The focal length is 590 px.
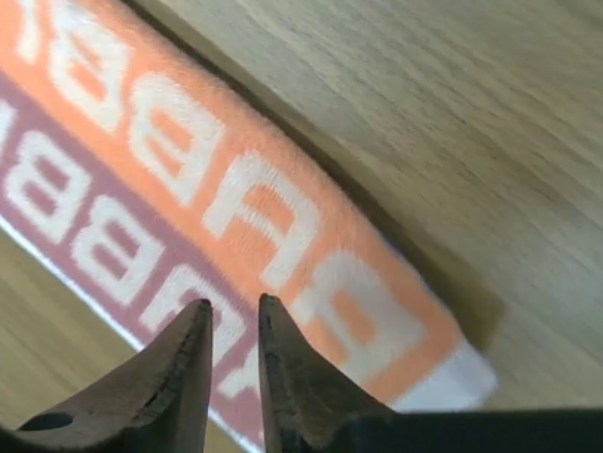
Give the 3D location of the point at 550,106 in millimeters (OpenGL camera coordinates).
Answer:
(62, 30, -152)

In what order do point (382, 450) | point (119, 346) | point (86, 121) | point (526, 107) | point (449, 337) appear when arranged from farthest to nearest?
point (119, 346) > point (86, 121) > point (449, 337) > point (526, 107) > point (382, 450)

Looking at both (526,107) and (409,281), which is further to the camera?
(409,281)

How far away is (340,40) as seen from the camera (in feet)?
0.546

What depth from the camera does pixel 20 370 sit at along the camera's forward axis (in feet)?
1.032

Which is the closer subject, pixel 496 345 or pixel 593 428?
pixel 593 428

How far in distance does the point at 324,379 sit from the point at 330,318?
10.2cm

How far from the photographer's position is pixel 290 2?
0.168 metres

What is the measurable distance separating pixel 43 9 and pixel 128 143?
0.053m

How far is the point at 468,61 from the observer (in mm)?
155

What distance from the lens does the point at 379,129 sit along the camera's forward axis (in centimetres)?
17.3

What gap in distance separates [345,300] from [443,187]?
47mm

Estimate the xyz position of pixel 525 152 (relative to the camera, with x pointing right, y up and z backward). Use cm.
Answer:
(5.8, 1.9, -15.9)

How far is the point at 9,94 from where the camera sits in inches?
8.55

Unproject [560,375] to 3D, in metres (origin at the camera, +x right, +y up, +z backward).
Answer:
(0.077, -0.044, -0.180)

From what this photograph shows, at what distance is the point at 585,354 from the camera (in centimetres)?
17.4

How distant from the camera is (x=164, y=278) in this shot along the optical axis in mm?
224

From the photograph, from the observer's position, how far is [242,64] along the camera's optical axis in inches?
7.16

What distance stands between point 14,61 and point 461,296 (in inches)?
6.96

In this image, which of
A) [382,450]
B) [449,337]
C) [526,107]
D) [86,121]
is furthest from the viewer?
[86,121]

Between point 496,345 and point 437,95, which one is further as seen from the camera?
point 496,345

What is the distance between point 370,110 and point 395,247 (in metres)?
0.043

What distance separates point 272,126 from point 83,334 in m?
0.158
